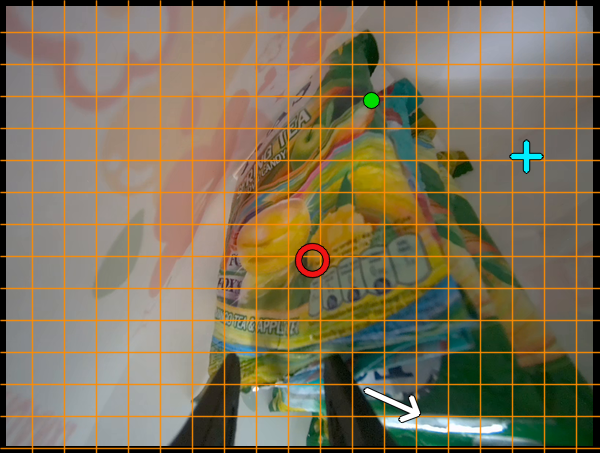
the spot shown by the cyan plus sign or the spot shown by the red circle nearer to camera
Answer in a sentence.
Looking at the spot shown by the cyan plus sign and the spot shown by the red circle, the camera sits closer to the spot shown by the red circle.

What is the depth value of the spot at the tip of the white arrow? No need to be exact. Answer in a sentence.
Seen from the camera, the spot at the tip of the white arrow lies at a depth of 9 cm.

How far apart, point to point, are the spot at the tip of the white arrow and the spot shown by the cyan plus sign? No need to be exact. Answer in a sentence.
The actual distance between the spot at the tip of the white arrow and the spot shown by the cyan plus sign is close to 14 cm.

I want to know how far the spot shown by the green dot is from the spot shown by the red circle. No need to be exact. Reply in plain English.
Straight-line distance, the spot shown by the green dot to the spot shown by the red circle: 7 cm.

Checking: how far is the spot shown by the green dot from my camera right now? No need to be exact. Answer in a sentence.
Measured from the camera, the spot shown by the green dot is 10 cm away.

